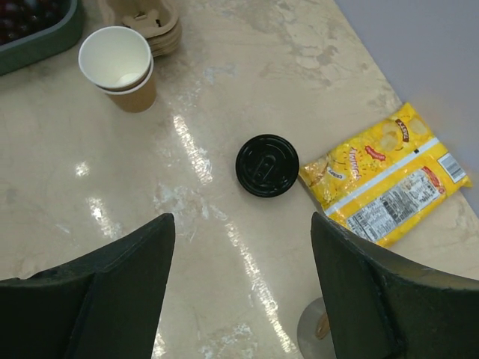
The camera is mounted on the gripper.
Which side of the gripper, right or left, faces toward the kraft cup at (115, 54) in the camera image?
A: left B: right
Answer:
A
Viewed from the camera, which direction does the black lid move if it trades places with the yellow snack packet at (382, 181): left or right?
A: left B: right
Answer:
B
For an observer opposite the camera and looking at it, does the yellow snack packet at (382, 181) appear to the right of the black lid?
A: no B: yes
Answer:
A
